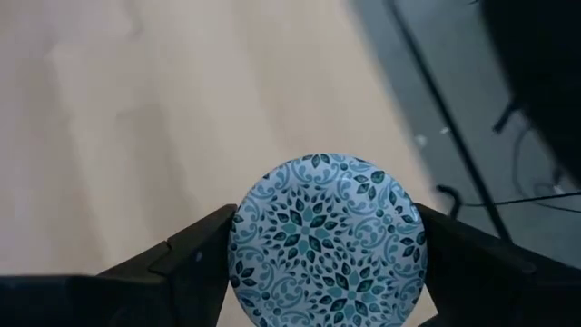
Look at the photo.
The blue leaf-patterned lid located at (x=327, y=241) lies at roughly 8 cm from the camera.
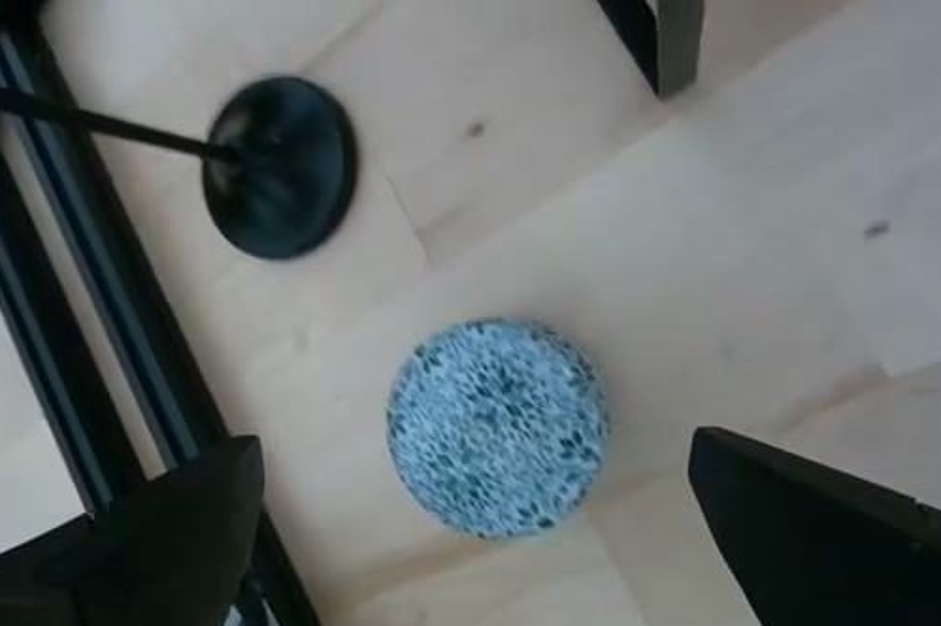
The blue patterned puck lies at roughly 18 cm from the camera.
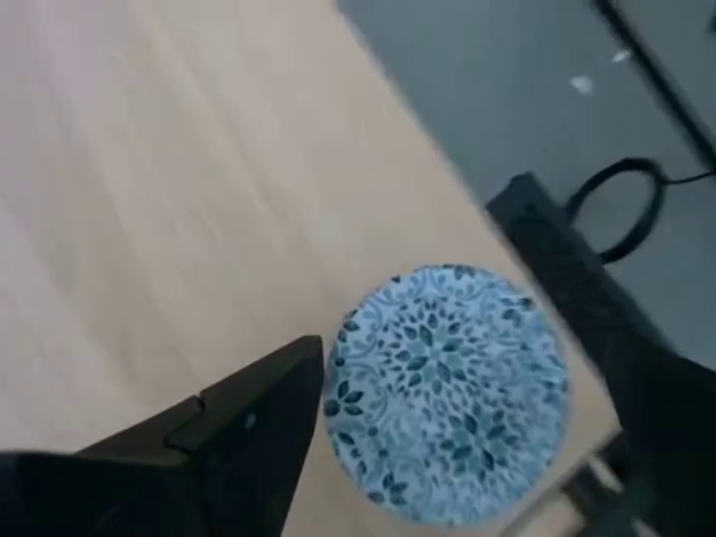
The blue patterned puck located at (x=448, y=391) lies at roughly 10 cm from the camera.
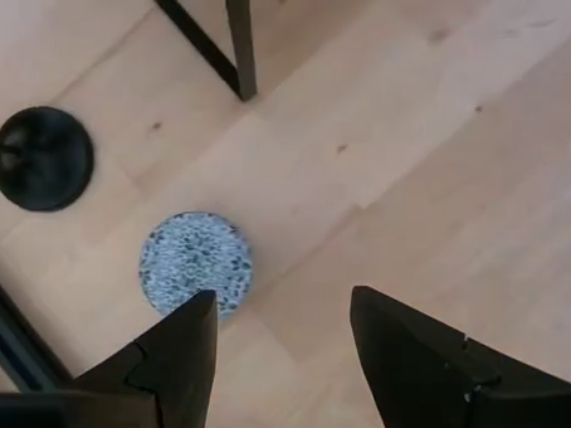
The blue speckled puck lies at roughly 23 cm from the camera.
